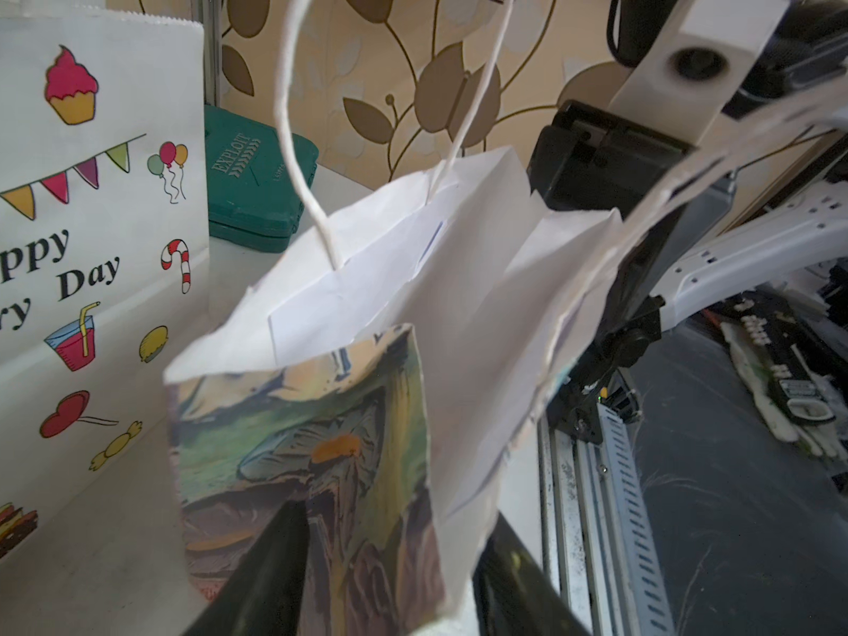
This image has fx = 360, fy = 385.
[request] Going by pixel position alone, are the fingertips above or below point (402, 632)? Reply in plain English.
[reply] The fingertips appear above point (402, 632) in the image.
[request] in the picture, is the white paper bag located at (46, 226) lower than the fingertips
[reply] No.
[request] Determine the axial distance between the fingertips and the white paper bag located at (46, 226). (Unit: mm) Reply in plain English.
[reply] To be level with the white paper bag located at (46, 226), the gripper must still advance 93 mm.
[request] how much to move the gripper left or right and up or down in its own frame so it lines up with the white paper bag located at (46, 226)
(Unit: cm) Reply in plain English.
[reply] In the tool frame, pointing the fingers straight at the white paper bag located at (46, 226) calls for a shift of 15.0 cm left and 5.1 cm up.
